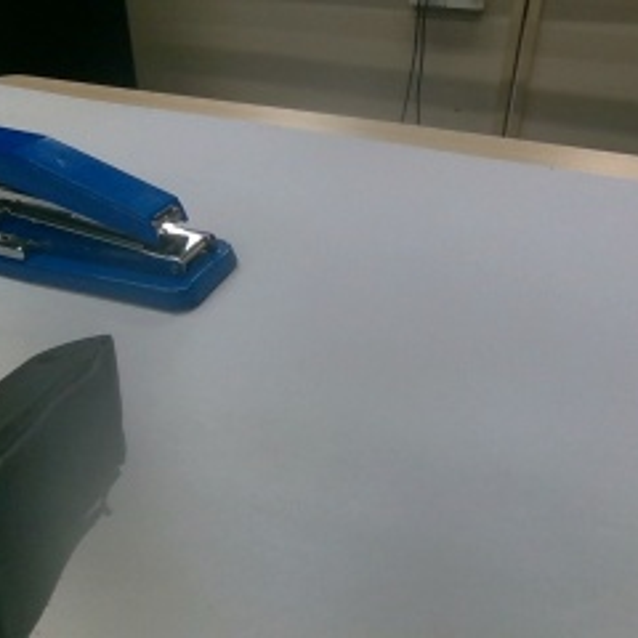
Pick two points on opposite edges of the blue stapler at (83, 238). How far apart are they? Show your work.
Physical size ≈ 5.8 cm
Opposite edges: (71, 289), (103, 162)
Size in pixels = √((103 − 71)² + (289 − 162)²) = 131 px
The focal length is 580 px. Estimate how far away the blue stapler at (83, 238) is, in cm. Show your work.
Distance from the camera = focal length × physical size ÷ size in pixels = 580 × 5.8 ÷ 131 = 25.7 cm
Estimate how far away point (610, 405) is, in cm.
20.4
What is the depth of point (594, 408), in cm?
20.3
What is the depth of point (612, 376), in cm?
21.6
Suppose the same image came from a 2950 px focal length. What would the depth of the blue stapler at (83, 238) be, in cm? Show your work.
Distance from the camera = focal length × physical size ÷ size in pixels = 2950 × 5.8 ÷ 131 = 130.6 cm
